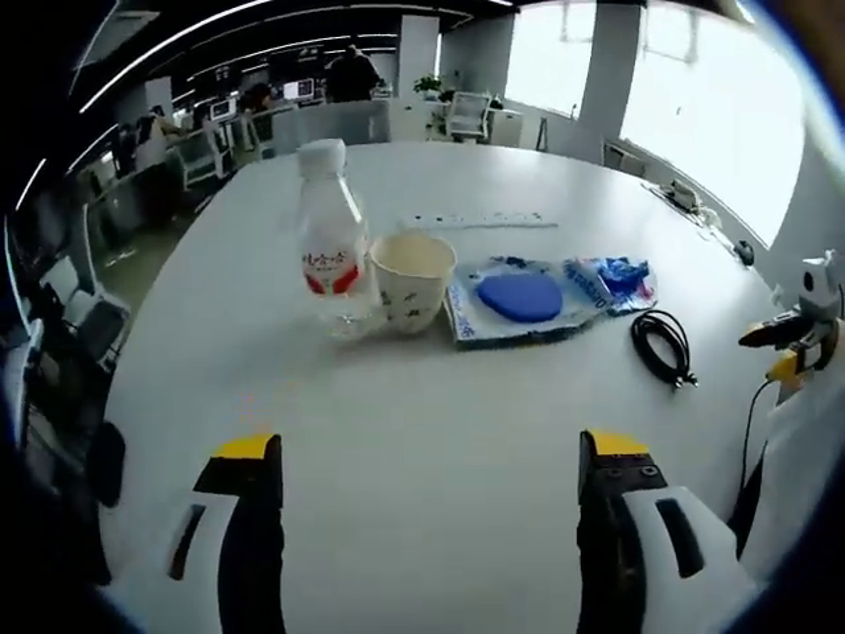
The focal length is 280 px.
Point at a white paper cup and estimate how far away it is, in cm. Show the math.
Position in the image: (412, 263)
Edges: (406, 232), (430, 323)
Apparent size = √((430 − 406)² + (323 − 232)²) = 94 px
True size ≈ 8.9 cm
Distance = focal length × true size ÷ apparent size = 280 × 8.9 ÷ 94 = 26.5 cm
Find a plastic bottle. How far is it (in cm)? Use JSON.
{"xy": [330, 221], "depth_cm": 17.3}
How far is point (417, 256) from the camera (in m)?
0.261
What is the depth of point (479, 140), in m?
2.856
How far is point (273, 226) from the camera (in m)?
0.401
